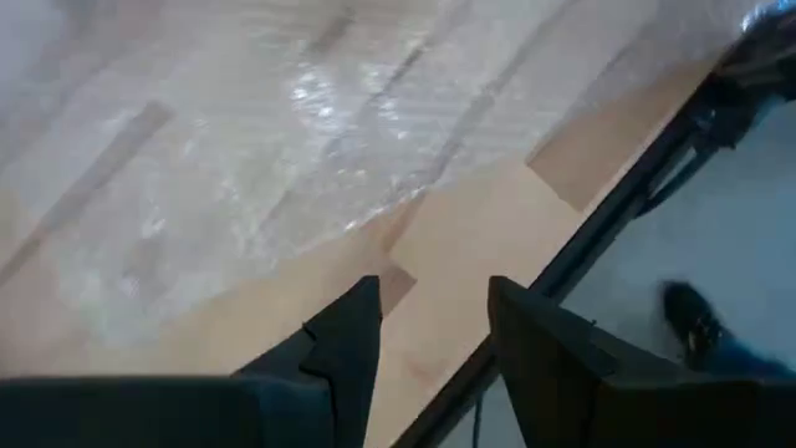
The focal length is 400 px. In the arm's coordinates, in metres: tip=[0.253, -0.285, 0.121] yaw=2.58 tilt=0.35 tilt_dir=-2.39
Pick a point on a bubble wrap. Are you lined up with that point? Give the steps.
Bubble wrap: pixel (222, 126)
Going straight down, the gripper lands at: (399, 259)
Error right in the picture ≈ -0.099 m
Error up in the picture ≈ 0.075 m
Picture right, in the arm's axes = (cos(yaw), sin(yaw)) = (cos(2.58), sin(2.58)) = (-0.846, 0.533)
Picture up, in the arm's axes = (-sin(yaw), cos(yaw)) = (-0.533, -0.846)
Move = error right × picture right + error up × picture up = -0.099 × (-0.846, 0.533) + 0.075 × (-0.533, -0.846) = (0.044, -0.116) m
Target = tip + move = (0.253, -0.285) + (0.044, -0.116) = (0.297, -0.401) m
Distance to move = √(0.044² + (-0.116)²) = 0.124 m
Lined up (within 0.02 m)? 0.124 ≥ 0.02, so no
